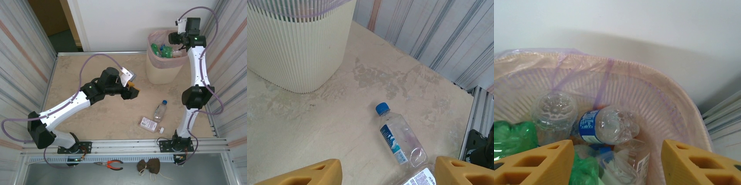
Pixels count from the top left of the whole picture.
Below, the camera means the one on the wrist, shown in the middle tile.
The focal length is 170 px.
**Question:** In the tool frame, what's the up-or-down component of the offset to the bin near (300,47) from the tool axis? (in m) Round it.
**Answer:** 0.03 meters up

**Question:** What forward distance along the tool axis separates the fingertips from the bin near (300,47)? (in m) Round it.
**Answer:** around 0.23 meters

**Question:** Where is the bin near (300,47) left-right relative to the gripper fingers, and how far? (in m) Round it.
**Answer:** 0.15 meters to the left

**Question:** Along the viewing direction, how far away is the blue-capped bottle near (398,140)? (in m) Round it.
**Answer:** around 0.36 meters

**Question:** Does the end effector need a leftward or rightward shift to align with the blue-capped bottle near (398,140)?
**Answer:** right

